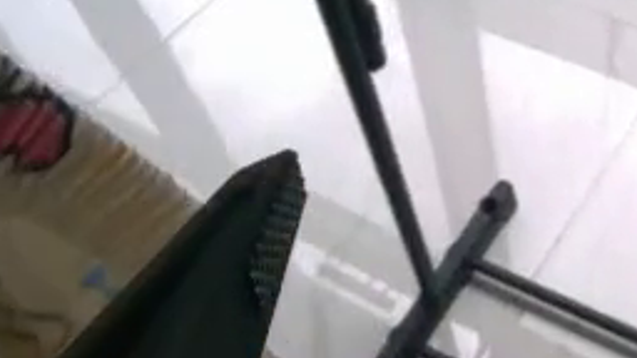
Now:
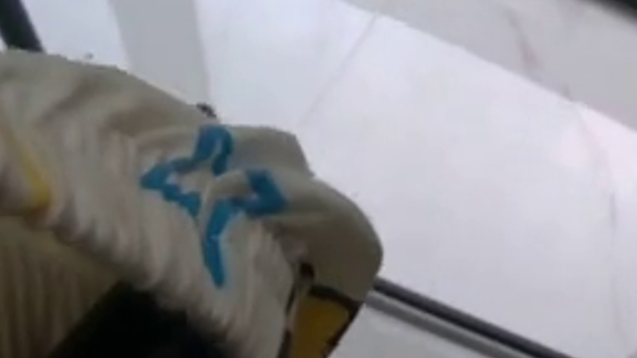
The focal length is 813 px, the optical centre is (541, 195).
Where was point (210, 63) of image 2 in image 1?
[500, 142]
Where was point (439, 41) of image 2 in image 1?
out of view
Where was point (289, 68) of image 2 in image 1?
[575, 146]
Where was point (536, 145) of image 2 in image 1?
out of view
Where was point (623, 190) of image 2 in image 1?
out of view
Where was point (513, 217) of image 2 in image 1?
out of view
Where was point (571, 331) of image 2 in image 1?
out of view
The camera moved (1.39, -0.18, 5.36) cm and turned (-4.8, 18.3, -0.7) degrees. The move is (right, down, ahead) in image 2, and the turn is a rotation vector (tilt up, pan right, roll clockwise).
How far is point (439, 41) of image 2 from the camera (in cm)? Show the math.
In image 1: out of view, so can't triangulate
Estimated depth ≈ 115.1 cm
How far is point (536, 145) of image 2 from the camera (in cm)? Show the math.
In image 1: out of view, so can't triangulate
Estimated depth ≈ 111.4 cm
